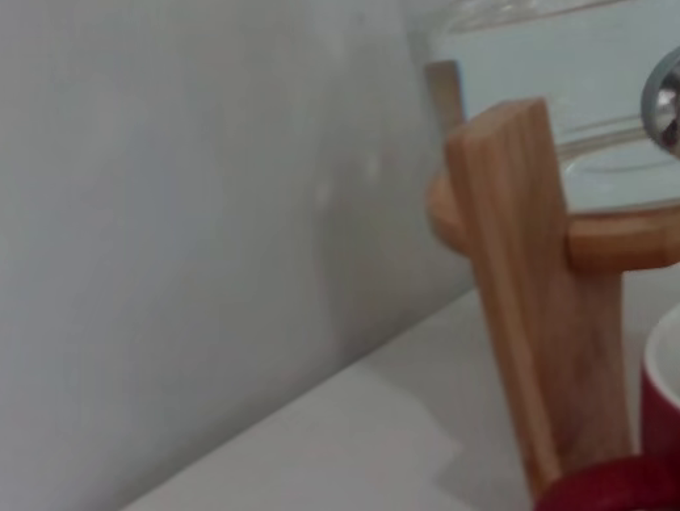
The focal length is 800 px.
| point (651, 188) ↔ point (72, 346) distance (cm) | 23.5 |
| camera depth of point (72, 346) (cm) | 33.9 |
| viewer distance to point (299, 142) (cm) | 39.3 |
